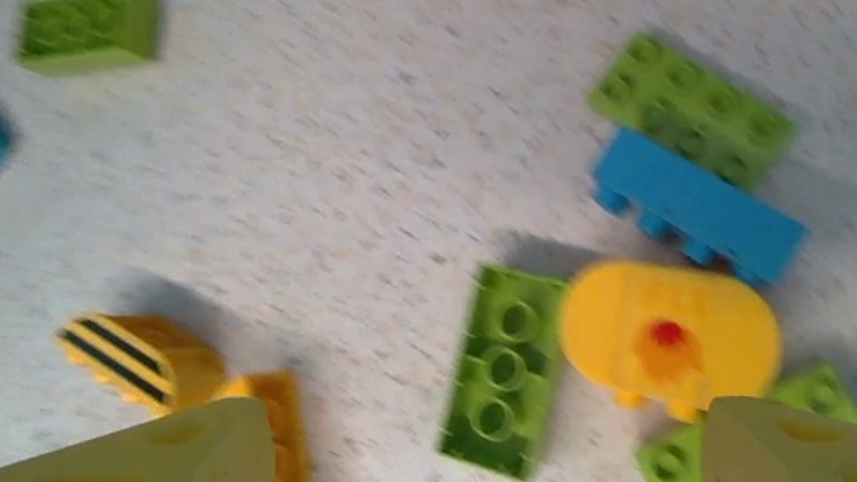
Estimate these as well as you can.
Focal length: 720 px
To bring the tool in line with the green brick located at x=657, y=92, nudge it right.
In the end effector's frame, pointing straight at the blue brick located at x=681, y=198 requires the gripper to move down.
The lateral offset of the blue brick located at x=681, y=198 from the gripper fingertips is 60 millimetres to the right.
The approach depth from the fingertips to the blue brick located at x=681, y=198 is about 121 millimetres.
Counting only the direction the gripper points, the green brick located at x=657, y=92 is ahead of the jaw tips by 165 millimetres.
